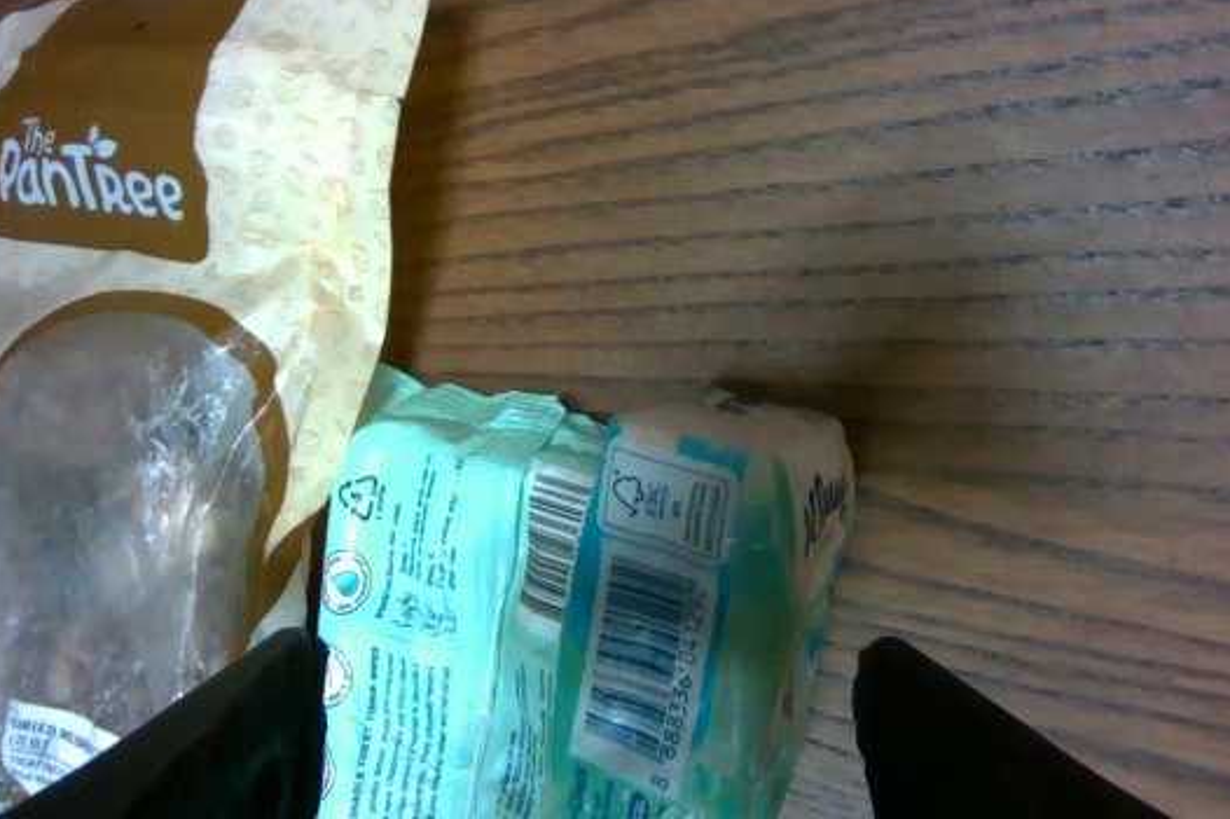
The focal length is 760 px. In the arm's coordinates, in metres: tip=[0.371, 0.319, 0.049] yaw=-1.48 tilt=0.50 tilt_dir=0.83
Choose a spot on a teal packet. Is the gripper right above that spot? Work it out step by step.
Teal packet: pixel (723, 504)
Going straight down, the gripper lands at: (627, 652)
Gap right in the image ≈ 0.013 m
Gap up in the image ≈ 0.022 m
Image right, in the arm's axes = (cos(yaw), sin(yaw)) = (cos(-1.48), sin(-1.48)) = (0.091, -0.996)
Image up, in the arm's axes = (-sin(yaw), cos(yaw)) = (0.996, 0.091)
Move = gap right × image right + gap up × image up = 0.013 × (0.091, -0.996) + 0.022 × (0.996, 0.091) = (0.023, -0.011) m
Goal = tip + move = (0.371, 0.319) + (0.023, -0.011) = (0.394, 0.308) m
Distance to move = √(0.023² + (-0.011)²) = 0.025 m
Lined up (within 0.02 m)? 0.025 ≥ 0.02, so no
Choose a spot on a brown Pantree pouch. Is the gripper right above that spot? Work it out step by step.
Brown Pantree pouch: pixel (141, 340)
Going straight down, the gripper lands at: (627, 652)
Gap right in the image ≈ -0.115 m
Gap up in the image ≈ 0.042 m
Image right, in the arm's axes = (cos(yaw), sin(yaw)) = (cos(-1.48), sin(-1.48)) = (0.091, -0.996)
Image up, in the arm's axes = (-sin(yaw), cos(yaw)) = (0.996, 0.091)
Move = gap right × image right + gap up × image up = -0.115 × (0.091, -0.996) + 0.042 × (0.996, 0.091) = (0.031, 0.118) m
Goal = tip + move = (0.371, 0.319) + (0.031, 0.118) = (0.402, 0.437) m
Distance to move = √(0.031² + 0.118²) = 0.122 m
Lined up (within 0.02 m)? 0.122 ≥ 0.02, so no
